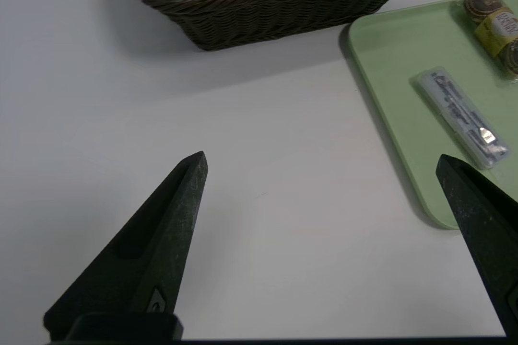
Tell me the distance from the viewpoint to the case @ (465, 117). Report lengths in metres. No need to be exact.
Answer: 0.33 m
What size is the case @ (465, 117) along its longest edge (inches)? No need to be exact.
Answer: 5 in
